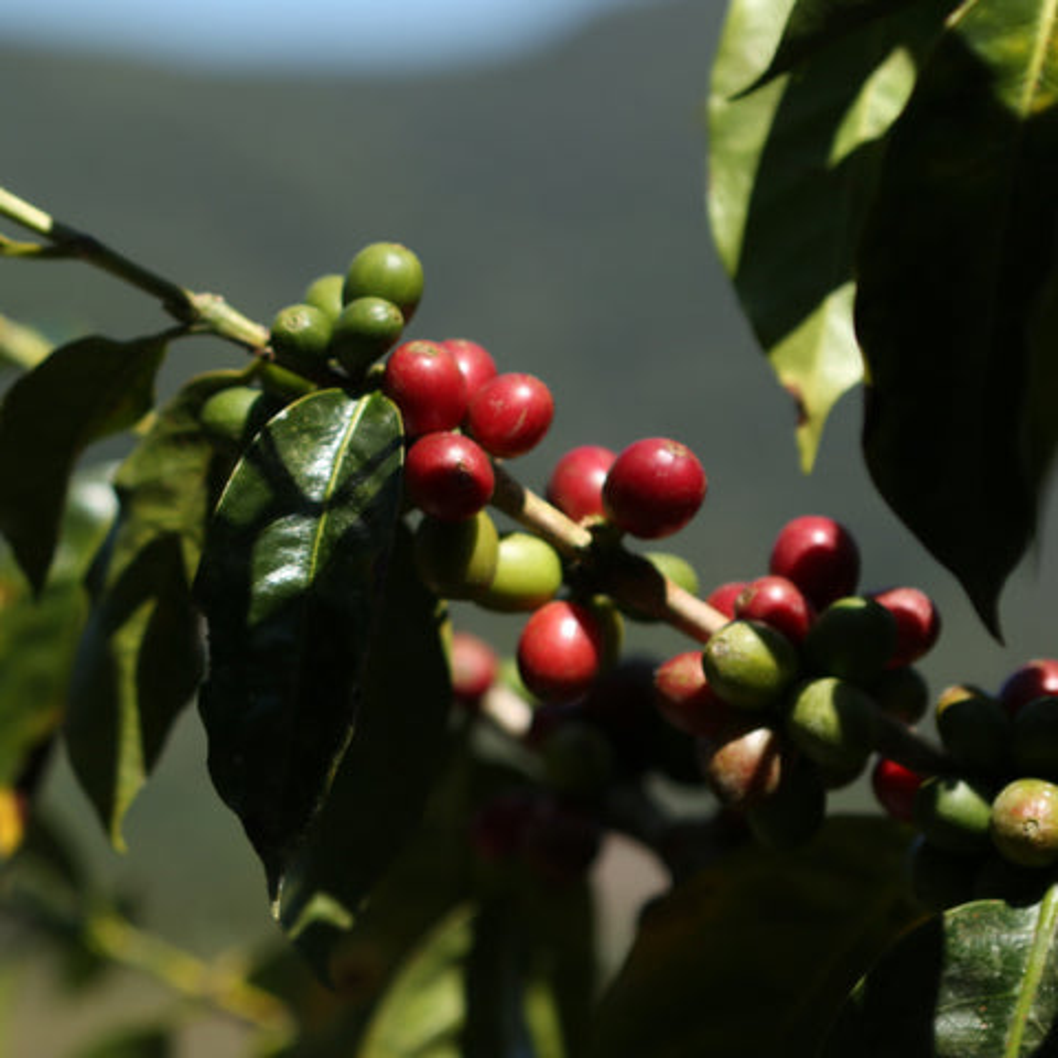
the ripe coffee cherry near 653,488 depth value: 0.28 m
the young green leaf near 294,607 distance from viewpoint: 0.26 m
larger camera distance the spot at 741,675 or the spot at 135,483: the spot at 135,483
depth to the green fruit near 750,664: 0.28 m
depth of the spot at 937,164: 0.26 m
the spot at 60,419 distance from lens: 0.31 m
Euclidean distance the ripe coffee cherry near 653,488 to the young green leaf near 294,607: 0.06 m
